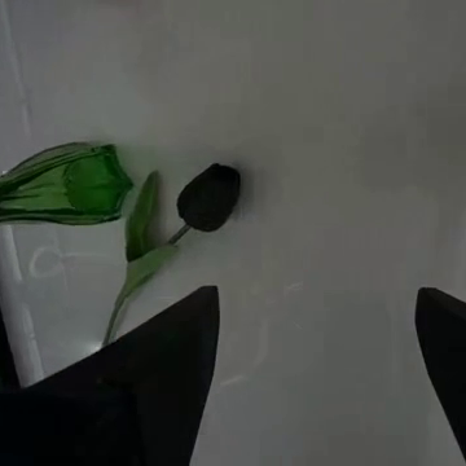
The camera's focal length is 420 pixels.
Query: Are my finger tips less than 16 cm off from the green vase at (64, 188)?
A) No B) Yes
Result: A)
